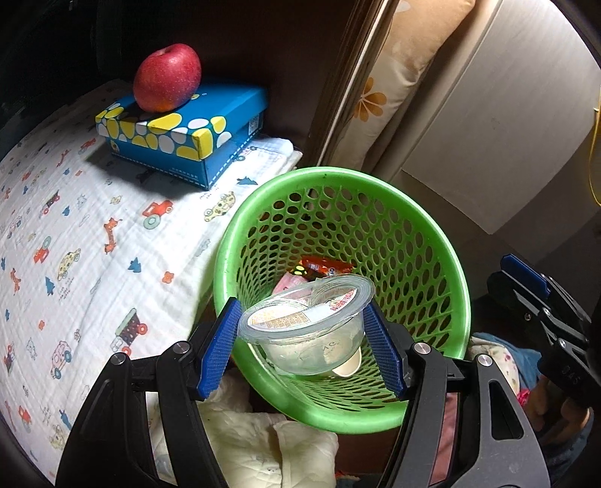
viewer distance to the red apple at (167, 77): 7 in
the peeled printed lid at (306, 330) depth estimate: 4 in
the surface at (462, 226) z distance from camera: 22 in
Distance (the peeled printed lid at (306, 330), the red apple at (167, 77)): 10 in
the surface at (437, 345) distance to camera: 8 in
